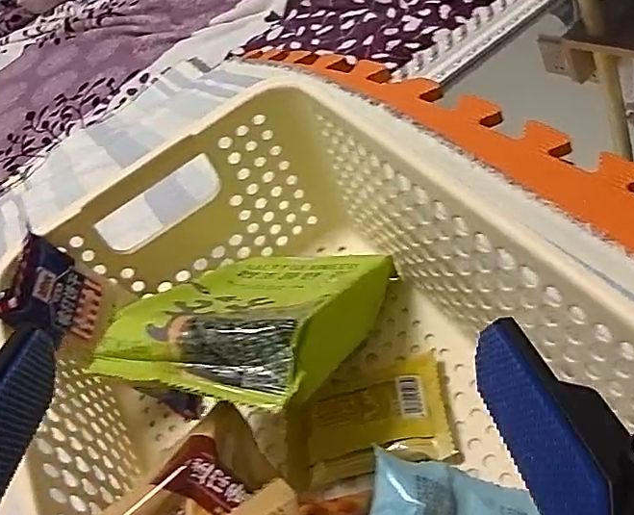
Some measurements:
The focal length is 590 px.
How far is the dark blue packet at pixel (51, 292) away from the lime-green seaweed pouch at pixel (248, 330)? Answer in a sentence. Answer: That's roughly 11.6 centimetres.
distance camera the dark blue packet at pixel (51, 292)
Tell me briefly. Answer: Around 26.1 centimetres.
which is nearer, the flat yellow sachet at pixel (383, 407) or the lime-green seaweed pouch at pixel (248, 330)
Answer in a sentence. Answer: That's the lime-green seaweed pouch.
Tell me which of the orange foam mat at pixel (546, 138) and the red-labelled wrapper at pixel (210, 484) sits nearer to the lens. Answer in a sentence. Answer: The red-labelled wrapper is closest.
How far from the red-labelled wrapper at pixel (210, 484) is the flat yellow sachet at pixel (383, 407)? Tell me briefly. Answer: Best guess: 9.3 centimetres.
